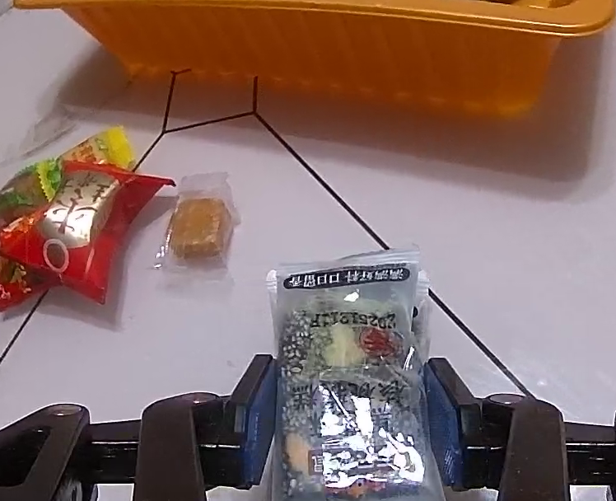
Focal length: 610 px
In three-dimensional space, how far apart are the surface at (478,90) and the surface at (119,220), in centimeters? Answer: ~15.2 cm
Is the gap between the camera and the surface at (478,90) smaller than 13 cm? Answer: no
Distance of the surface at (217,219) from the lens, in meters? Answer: ~0.227 m
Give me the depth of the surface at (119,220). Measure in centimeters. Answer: ~23.6 cm
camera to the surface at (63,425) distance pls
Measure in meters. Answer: ~0.085 m
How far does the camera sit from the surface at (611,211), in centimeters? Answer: ~20.4 cm
